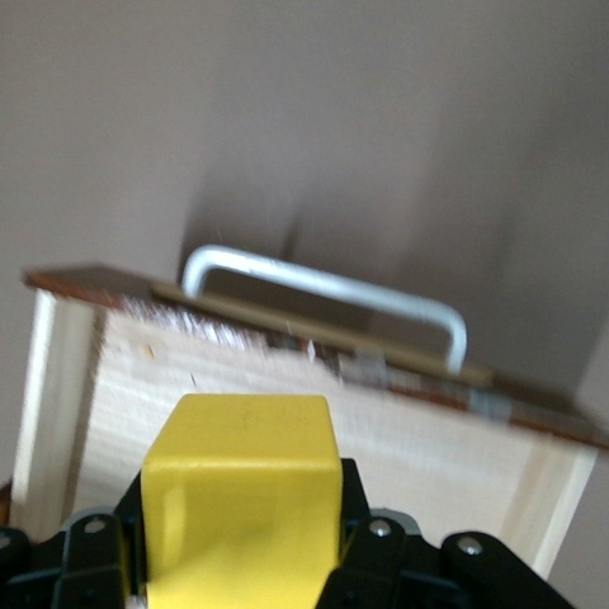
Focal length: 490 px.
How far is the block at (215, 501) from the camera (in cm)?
12.5
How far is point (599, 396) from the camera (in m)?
0.404
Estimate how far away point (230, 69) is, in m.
0.402
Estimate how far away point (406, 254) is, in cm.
40.9
